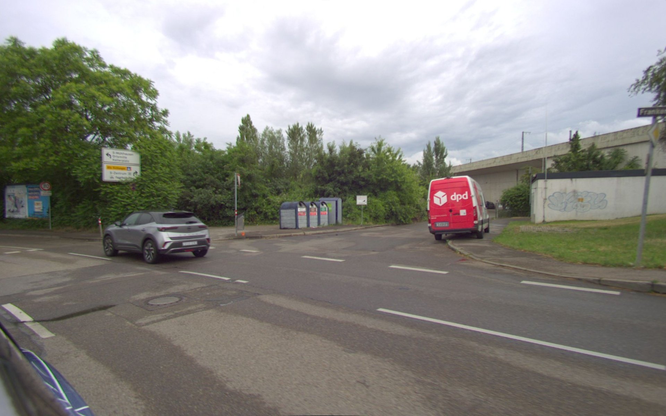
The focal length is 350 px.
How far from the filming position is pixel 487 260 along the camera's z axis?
9.44 meters

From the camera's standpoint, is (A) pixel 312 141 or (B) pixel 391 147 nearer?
(B) pixel 391 147

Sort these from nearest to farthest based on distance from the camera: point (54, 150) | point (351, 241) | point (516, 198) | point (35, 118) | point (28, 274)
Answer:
point (28, 274) < point (351, 241) < point (35, 118) < point (54, 150) < point (516, 198)

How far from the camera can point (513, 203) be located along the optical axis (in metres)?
38.3

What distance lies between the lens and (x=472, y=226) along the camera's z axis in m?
13.4

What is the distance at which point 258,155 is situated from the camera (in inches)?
1211

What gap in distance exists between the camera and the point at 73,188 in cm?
2128

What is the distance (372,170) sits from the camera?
1241 inches

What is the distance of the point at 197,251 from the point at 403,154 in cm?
2558

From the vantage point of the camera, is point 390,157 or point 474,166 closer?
point 390,157

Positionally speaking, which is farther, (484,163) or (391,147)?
(484,163)

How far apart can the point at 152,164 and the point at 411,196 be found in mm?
20675

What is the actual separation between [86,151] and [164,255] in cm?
1511

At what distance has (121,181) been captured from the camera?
2004 cm

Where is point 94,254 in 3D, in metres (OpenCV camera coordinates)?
(-8.13, 1.62, 12.09)

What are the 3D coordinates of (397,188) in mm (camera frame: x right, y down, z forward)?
(5933, -1559, 29397)

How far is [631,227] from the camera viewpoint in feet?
52.5

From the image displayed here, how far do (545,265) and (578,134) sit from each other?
35861 mm

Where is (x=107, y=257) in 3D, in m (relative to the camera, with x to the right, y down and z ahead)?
(-7.23, 1.60, 11.35)

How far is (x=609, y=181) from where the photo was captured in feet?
75.7

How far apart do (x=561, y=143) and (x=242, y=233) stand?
5412 centimetres

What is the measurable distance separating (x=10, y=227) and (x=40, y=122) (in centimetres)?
1143

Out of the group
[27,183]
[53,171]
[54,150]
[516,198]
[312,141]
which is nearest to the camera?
[53,171]
